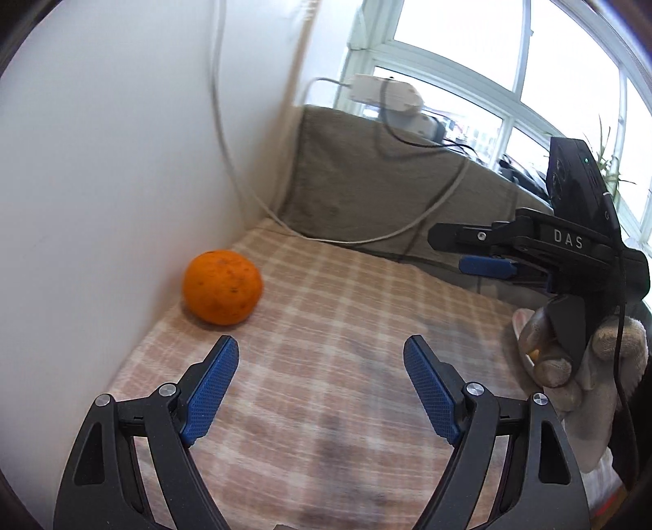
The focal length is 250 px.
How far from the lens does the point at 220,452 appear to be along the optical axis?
0.395 feet

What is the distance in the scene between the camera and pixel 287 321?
0.237 meters

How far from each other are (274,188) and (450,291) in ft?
1.054

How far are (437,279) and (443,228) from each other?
10.22 inches

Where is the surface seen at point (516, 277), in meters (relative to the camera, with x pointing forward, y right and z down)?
(0.178, 0.179, 0.006)

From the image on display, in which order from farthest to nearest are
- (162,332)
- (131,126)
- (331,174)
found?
(331,174) → (162,332) → (131,126)

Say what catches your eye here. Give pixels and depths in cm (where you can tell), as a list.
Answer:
- white wall panel (102, 183)
- checked cloth (350, 326): 25.1 cm
- lone orange (222, 292): 19.1 cm

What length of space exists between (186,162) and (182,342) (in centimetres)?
15.1

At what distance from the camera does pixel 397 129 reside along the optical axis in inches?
11.90

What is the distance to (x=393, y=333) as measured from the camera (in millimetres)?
255

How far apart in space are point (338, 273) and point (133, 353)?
9.93 inches

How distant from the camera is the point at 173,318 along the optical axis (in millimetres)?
199

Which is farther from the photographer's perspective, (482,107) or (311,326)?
(482,107)

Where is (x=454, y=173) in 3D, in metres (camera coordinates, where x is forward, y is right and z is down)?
(0.310, 0.195, -0.142)

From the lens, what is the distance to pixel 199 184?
0.669ft

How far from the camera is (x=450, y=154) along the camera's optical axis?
0.299 m

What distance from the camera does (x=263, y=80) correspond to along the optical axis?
8.93 inches

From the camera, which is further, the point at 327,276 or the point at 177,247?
the point at 327,276
